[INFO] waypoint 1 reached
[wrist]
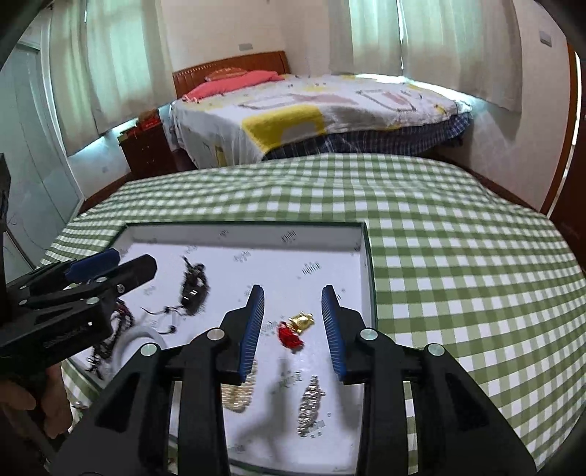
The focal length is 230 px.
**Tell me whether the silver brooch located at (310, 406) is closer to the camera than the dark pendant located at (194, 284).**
yes

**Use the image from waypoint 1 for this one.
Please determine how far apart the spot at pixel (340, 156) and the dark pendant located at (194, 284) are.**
around 14.2 inches

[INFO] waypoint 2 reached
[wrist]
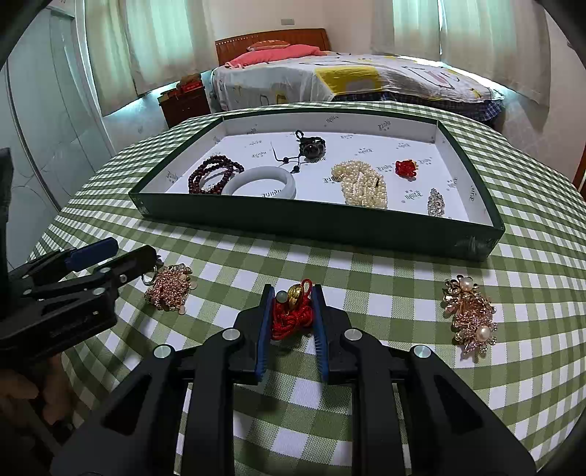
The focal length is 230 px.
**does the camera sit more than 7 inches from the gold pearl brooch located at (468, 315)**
no

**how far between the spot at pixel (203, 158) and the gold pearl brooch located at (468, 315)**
around 13.3 inches

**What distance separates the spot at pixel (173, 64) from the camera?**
around 61.2 inches

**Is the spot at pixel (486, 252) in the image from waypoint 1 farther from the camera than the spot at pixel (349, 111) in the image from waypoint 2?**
no

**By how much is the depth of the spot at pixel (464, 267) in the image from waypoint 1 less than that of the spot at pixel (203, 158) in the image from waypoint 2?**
3.8 inches

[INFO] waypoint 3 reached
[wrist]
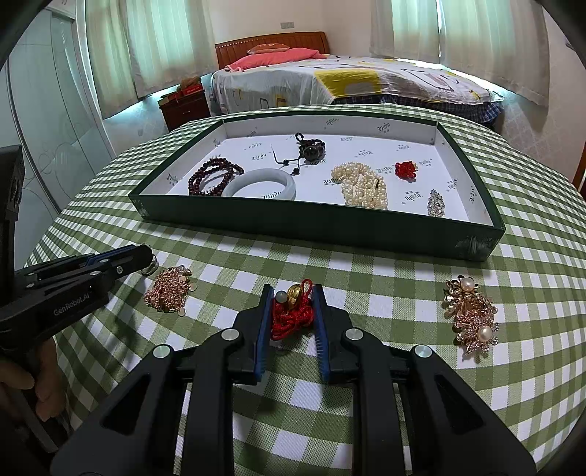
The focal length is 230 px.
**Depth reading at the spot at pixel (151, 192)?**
around 8.6 inches

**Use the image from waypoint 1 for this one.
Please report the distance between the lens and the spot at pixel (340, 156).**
around 17.0 inches

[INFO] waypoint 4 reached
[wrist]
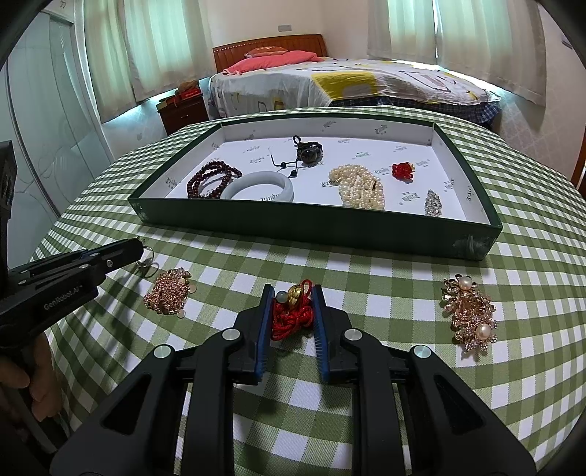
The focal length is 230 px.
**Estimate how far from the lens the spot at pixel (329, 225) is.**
around 5.6 inches

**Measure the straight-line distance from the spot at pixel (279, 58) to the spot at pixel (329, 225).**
around 89.7 inches

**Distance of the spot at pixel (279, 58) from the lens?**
around 65.5 inches

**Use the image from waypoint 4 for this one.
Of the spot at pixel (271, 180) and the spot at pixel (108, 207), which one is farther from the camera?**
the spot at pixel (108, 207)

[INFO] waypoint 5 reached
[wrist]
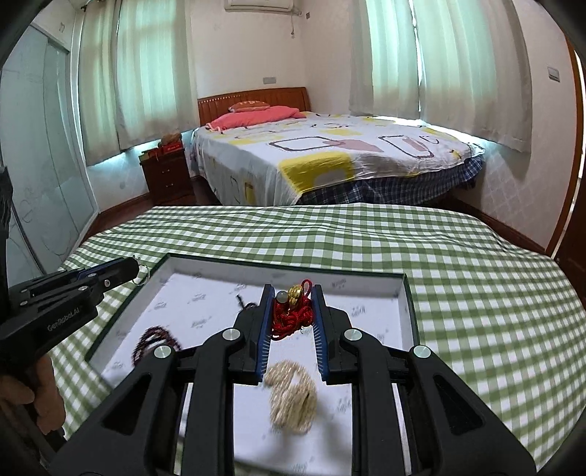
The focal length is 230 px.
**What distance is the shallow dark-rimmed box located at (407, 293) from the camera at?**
around 8.4 inches

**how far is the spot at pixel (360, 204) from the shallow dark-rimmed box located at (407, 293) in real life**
around 11.6 inches

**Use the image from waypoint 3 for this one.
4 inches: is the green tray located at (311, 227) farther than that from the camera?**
yes

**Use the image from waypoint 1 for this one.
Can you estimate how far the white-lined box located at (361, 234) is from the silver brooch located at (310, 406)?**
around 6.3 inches

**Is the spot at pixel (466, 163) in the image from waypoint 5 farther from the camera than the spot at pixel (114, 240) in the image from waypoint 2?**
yes

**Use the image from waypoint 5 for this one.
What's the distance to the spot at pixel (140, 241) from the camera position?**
around 16.3 inches

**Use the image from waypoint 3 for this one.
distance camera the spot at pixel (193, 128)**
around 18.0 inches

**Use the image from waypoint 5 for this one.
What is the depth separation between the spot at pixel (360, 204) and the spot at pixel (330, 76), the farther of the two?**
around 61.1 inches

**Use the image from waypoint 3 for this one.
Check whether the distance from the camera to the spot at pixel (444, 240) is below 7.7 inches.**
yes

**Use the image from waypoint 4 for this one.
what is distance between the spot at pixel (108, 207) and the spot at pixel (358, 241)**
around 14.4 inches

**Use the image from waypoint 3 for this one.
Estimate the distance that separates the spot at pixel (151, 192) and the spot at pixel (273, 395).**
around 9.4 inches

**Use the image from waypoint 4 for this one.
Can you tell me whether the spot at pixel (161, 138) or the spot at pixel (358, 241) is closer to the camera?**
the spot at pixel (358, 241)

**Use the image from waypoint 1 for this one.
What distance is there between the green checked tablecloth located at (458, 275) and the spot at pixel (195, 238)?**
around 12.0 inches

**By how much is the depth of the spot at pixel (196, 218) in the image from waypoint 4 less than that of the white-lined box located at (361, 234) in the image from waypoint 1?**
1.5 inches

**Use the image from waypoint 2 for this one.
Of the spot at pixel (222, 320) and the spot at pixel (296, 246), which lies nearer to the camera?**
the spot at pixel (222, 320)

